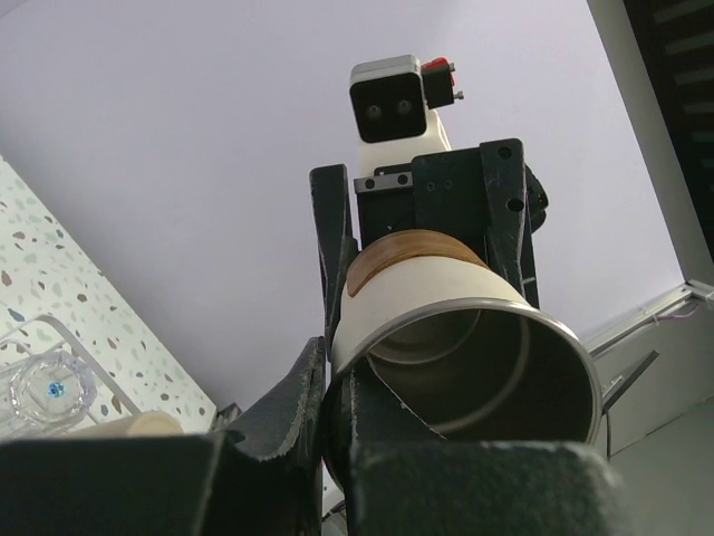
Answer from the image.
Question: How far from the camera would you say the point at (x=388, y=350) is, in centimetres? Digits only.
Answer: 17.7

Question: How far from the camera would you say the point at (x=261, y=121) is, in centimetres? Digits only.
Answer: 73.1

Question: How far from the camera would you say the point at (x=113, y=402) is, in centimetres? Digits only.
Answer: 58.3

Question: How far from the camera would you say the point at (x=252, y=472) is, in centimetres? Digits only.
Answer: 4.2

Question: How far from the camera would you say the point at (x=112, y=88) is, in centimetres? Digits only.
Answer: 69.5

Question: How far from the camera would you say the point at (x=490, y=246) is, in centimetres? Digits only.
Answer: 20.2

